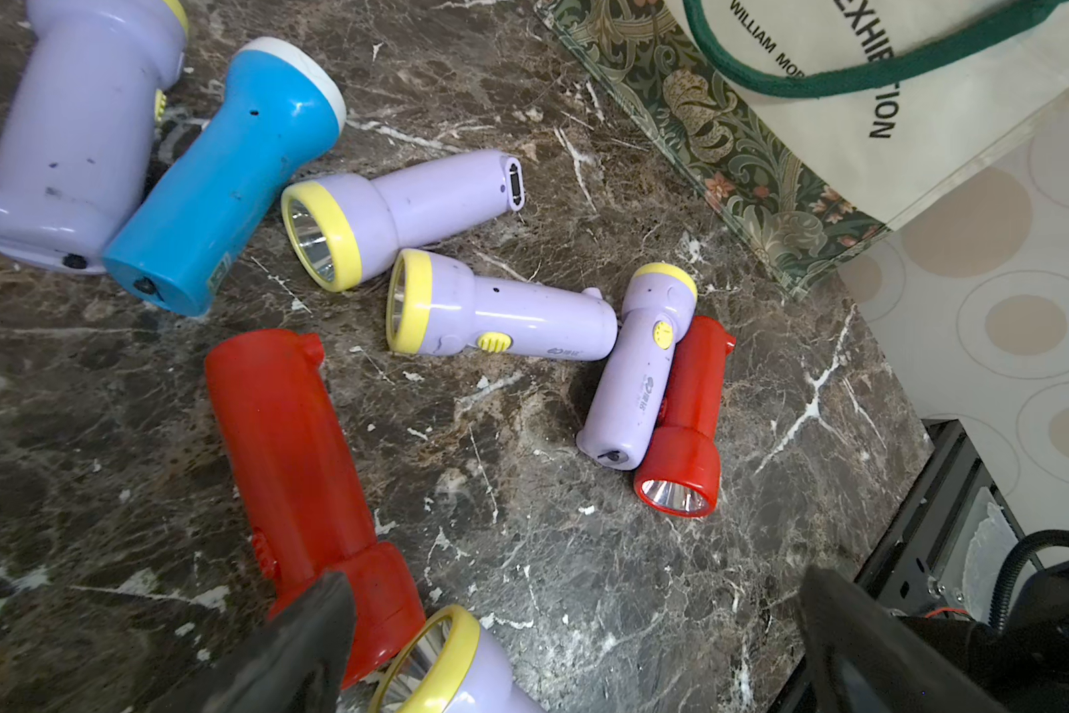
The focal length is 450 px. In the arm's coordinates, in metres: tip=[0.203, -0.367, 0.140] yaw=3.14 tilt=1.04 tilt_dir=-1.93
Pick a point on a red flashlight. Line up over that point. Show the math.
Red flashlight: pixel (275, 413)
Going straight down, the gripper lands at: (423, 591)
Error right in the image ≈ -0.069 m
Error up in the image ≈ 0.054 m
Image right, in the arm's axes = (cos(yaw), sin(yaw)) = (cos(3.14), sin(3.14)) = (-1.000, 0.002)
Image up, in the arm's axes = (-sin(yaw), cos(yaw)) = (-0.002, -1.000)
Move = error right * image right + error up * image up = -0.069 * (-1.000, 0.002) + 0.054 * (-0.002, -1.000) = (0.069, -0.054) m
Target = tip + move = (0.203, -0.367) + (0.069, -0.054) = (0.272, -0.421) m
Distance to move = sqrt(0.069^2 + (-0.054)^2) = 0.088 m
Lined up before the move (within 0.02 m)? 0.088 >= 0.02, so no
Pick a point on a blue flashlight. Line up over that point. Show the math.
Blue flashlight: pixel (275, 126)
Going straight down, the gripper lands at: (423, 591)
Error right in the image ≈ -0.098 m
Error up in the image ≈ 0.167 m
Image right, in the arm's axes = (cos(yaw), sin(yaw)) = (cos(3.14), sin(3.14)) = (-1.000, 0.002)
Image up, in the arm's axes = (-sin(yaw), cos(yaw)) = (-0.002, -1.000)
Move = error right * image right + error up * image up = -0.098 * (-1.000, 0.002) + 0.167 * (-0.002, -1.000) = (0.098, -0.167) m
Target = tip + move = (0.203, -0.367) + (0.098, -0.167) = (0.301, -0.534) m
Distance to move = sqrt(0.098^2 + (-0.167)^2) = 0.194 m
Lined up before the move (within 0.02 m)? 0.194 >= 0.02, so no
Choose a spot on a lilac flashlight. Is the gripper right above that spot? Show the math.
Lilac flashlight: pixel (658, 304)
Going straight down, the gripper lands at: (423, 591)
Error right in the image ≈ 0.107 m
Error up in the image ≈ 0.143 m
Image right, in the arm's axes = (cos(yaw), sin(yaw)) = (cos(3.14), sin(3.14)) = (-1.000, 0.002)
Image up, in the arm's axes = (-sin(yaw), cos(yaw)) = (-0.002, -1.000)
Move = error right * image right + error up * image up = 0.107 * (-1.000, 0.002) + 0.143 * (-0.002, -1.000) = (-0.107, -0.143) m
Target = tip + move = (0.203, -0.367) + (-0.107, -0.143) = (0.096, -0.510) m
Distance to move = sqrt((-0.107)^2 + (-0.143)^2) = 0.179 m
Lined up (within 0.02 m)? 0.179 >= 0.02, so no
